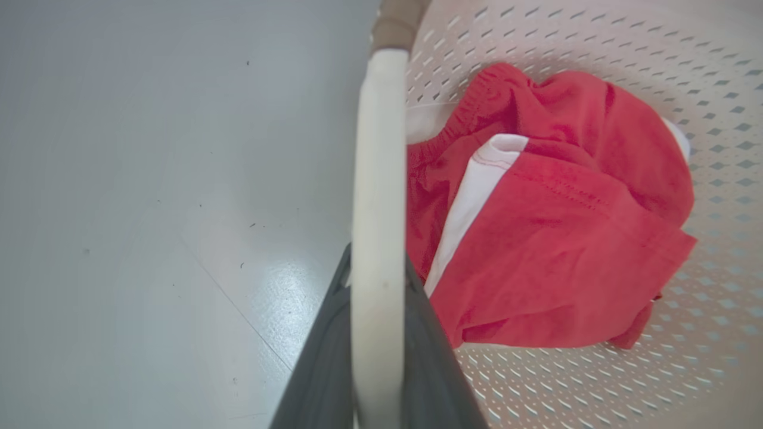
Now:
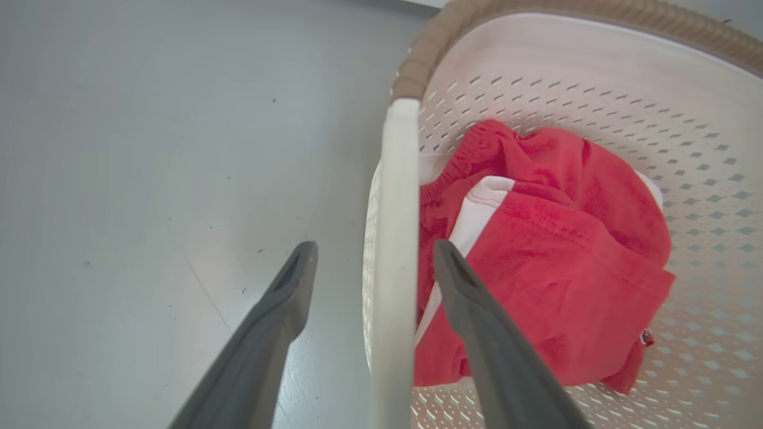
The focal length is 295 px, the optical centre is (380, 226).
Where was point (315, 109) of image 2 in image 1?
[292, 78]
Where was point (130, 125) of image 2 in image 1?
[111, 118]
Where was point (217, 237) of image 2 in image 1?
[213, 222]
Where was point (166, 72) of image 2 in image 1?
[136, 57]
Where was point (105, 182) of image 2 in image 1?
[99, 178]
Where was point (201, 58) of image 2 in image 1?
[169, 36]
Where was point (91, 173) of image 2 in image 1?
[84, 171]
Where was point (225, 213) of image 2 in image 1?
[217, 198]
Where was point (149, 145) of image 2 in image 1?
[133, 137]
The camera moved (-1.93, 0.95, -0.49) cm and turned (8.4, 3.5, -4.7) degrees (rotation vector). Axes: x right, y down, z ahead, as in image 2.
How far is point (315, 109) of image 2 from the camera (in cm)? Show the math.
Same point in image 1: (292, 78)
Lens distortion: small
Corrected for the turn = (292, 78) rotated by (-8.4, -3.5, 4.7) degrees = (288, 120)
Parallax in x = 288 - 315 = -27 px
Pixels from centre = 288 - 380 = -92 px
Depth = (focal length * move right - pixels from centre * move ahead) / parallax = (295 * (-1.93) - (-92) * (-0.49)) / (-27) = (-569.35 - 45.08) / (-27) = -614.43 / (-27) = 22.8 cm
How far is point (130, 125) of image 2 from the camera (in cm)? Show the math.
Same point in image 1: (111, 118)
Lens distortion: too large to triangulate
Depth by eye ≈ 21.6 cm
